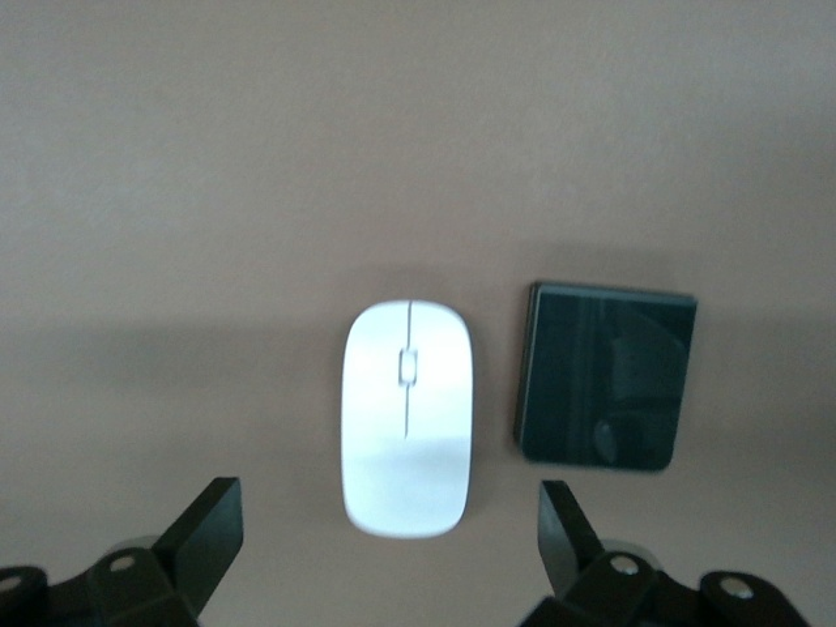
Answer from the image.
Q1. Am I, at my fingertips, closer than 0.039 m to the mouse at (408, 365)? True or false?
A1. False

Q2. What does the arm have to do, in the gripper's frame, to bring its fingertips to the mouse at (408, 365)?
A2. 0.004 m right, 0.038 m up and 0.058 m forward

